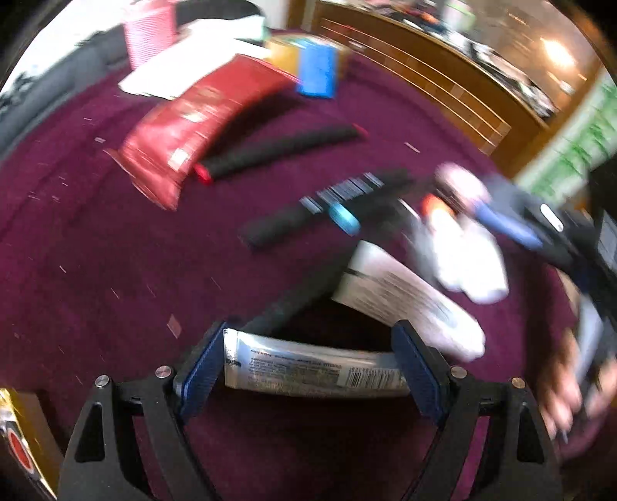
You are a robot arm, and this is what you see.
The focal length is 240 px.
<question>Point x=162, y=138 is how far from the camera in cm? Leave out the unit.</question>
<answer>13.5</answer>
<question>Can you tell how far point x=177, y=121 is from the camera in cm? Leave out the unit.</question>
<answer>13.6</answer>
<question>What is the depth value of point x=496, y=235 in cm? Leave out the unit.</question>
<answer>18.4</answer>
